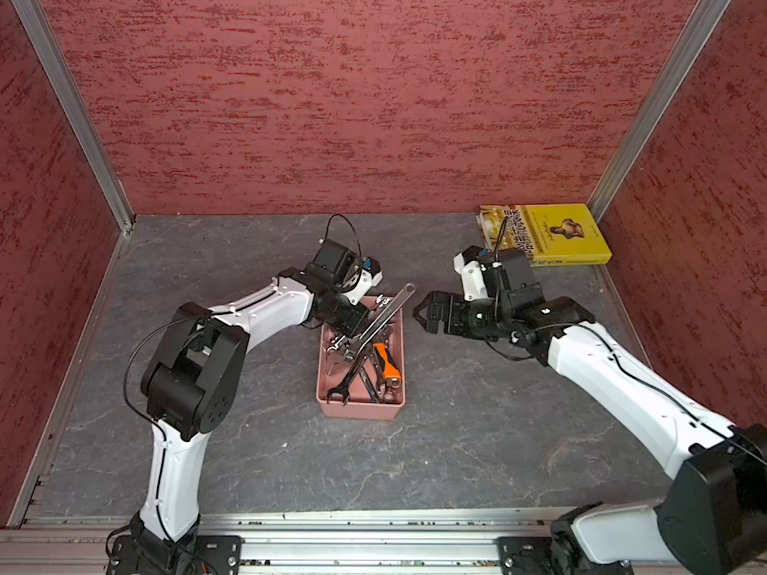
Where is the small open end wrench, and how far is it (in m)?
(279, 390), 0.946 m
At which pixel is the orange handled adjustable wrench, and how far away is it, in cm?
(390, 369), 89.3 cm
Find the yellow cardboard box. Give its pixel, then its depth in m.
(556, 237), 1.158 m
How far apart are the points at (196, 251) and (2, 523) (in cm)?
63.0
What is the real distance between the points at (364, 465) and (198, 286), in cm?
53.7
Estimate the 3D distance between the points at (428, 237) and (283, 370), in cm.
49.6
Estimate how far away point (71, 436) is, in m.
0.885
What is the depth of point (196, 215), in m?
1.262
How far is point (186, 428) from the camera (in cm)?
54.4
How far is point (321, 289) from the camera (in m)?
0.735
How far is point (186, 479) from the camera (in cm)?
58.8
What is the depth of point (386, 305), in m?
0.972
